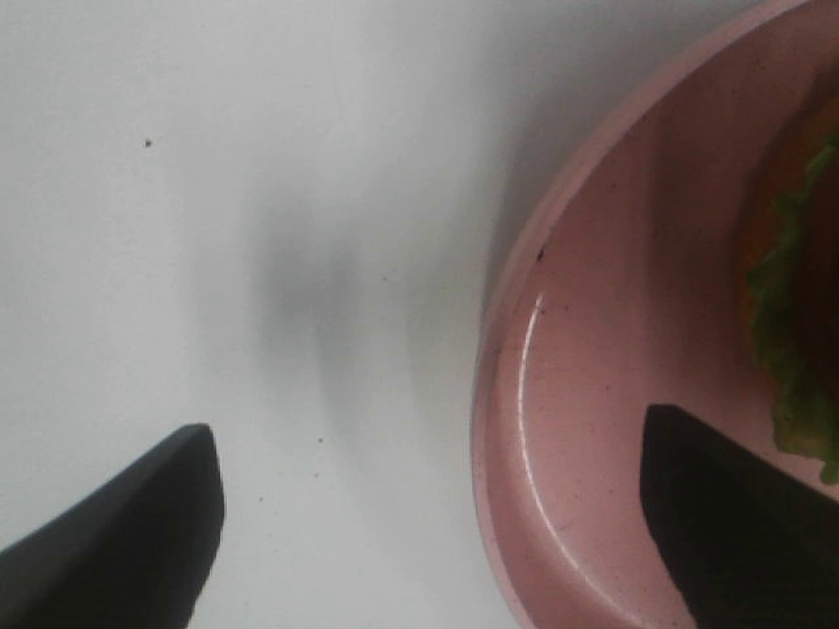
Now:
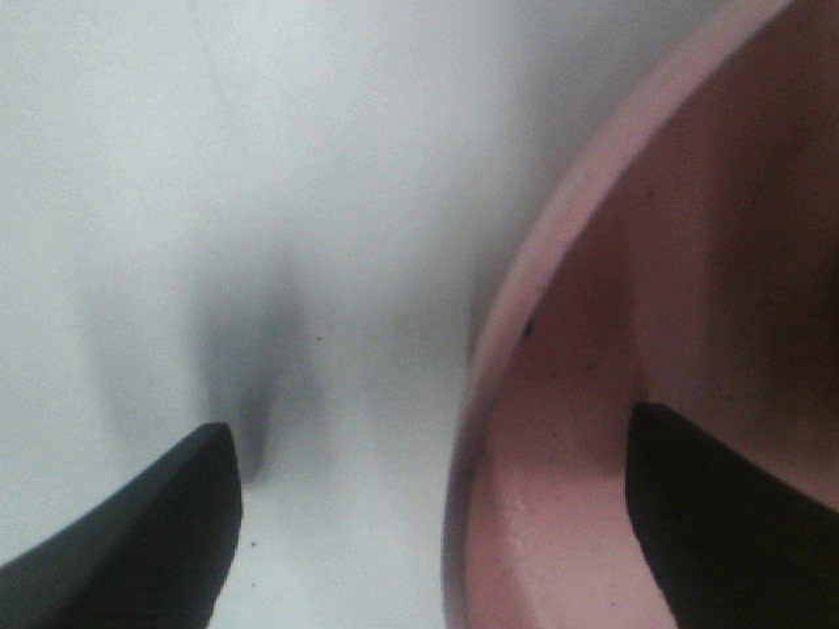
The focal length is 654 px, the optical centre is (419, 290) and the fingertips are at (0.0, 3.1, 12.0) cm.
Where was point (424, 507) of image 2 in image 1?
[450, 408]
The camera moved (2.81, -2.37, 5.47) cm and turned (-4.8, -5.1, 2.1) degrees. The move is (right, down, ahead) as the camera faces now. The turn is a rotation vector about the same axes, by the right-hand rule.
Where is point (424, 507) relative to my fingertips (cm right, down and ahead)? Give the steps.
Match in image 1: (450, 408)
Lens distortion: small
Corrected for the turn = (450, 408) rotated by (4.8, 5.1, -2.1) degrees = (511, 351)
Shift in y = 351 − 507 = -156 px
Pixels from centre = 351 − 290 = 61 px
Depth = (focal length × move down − pixels from centre × move ahead) / shift = (654 × (-2.37) − 61 × 5.47) / (-156) = (-1549.98 − 333.67) / (-156) = -1883.65 / (-156) = 12.1 cm
Right of the camera = (x − centre x) × depth / focal length = (424 − 419) × 12.1 / 654 = 0.1 cm
Down from the camera = (y − centre y) × depth / focal length = (507 − 290) × 12.1 / 654 = 4.0 cm
From the fingertips = (right, down, depth) − fingertips = (0.1, 4.0, 12.1) − (0.0, 3.1, 12.0) = (0.1, 0.9, 0.1) cm
Between the fingers? yes
